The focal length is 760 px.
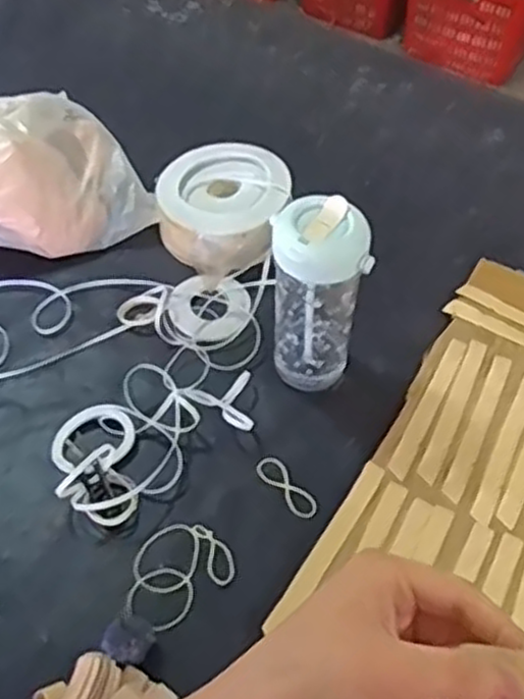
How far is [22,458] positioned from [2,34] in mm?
859

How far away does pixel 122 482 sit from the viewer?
28.95 inches

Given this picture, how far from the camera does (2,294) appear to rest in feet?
2.854

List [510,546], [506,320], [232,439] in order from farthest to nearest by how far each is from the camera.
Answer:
[506,320]
[232,439]
[510,546]

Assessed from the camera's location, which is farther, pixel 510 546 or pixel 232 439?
pixel 232 439

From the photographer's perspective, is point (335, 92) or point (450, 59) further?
point (450, 59)

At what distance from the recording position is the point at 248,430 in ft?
2.506

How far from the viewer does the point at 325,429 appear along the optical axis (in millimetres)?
770

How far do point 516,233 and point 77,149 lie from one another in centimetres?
54.7

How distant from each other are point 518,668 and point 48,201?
0.730 m

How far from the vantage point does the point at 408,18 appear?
2.283 m

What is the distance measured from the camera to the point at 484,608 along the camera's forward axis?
31.2 centimetres

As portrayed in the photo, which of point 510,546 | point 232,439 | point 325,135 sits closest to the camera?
point 510,546

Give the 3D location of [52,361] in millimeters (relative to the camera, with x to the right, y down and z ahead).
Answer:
(-219, 9, 824)

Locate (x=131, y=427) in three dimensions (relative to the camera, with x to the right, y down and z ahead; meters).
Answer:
(-0.126, 0.073, 0.760)

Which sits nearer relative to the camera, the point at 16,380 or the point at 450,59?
the point at 16,380

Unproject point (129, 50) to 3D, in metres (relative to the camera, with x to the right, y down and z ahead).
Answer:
(-0.216, -0.498, 1.238)

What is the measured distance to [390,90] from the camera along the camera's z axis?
112.4 cm

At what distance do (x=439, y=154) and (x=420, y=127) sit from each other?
0.066m

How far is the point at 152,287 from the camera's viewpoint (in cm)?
86.8

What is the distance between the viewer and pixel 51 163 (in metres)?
0.870

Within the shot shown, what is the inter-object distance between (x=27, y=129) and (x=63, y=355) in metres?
0.263

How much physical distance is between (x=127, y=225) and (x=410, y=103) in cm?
48.5
